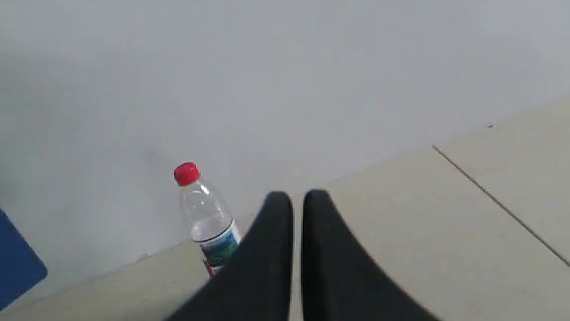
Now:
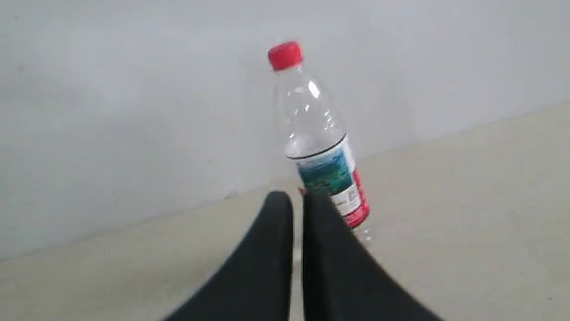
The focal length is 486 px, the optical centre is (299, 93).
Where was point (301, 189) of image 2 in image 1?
[204, 261]
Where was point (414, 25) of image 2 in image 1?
[275, 120]
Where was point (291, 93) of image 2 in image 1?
[190, 194]
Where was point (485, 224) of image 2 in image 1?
hidden
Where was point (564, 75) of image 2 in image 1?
[378, 145]
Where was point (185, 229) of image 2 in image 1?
[107, 292]
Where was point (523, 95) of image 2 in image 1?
[353, 160]
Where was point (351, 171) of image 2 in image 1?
[238, 242]
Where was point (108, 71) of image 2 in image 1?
[30, 173]
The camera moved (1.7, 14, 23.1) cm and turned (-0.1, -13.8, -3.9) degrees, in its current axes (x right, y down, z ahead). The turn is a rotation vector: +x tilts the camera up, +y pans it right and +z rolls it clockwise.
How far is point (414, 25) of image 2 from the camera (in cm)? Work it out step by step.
Match in image 1: (275, 120)
Lens distortion: small
Corrected for the turn = (275, 120) rotated by (0.1, 13.8, 3.9) degrees = (391, 122)
Parallax in y = 122 - 25 = 97 px
Pixels from centre = 122 - 93 = 29 px
Depth = (focal length * move down - pixels from centre * move ahead) / parallax = (486 * 14 - 29 * 23.1) / 97 = (6804 - 669.9) / 97 = 6134.1 / 97 = 63.2 cm
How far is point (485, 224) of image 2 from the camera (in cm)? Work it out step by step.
Match in image 1: hidden, so can't triangulate
Estimated depth: about 48.3 cm
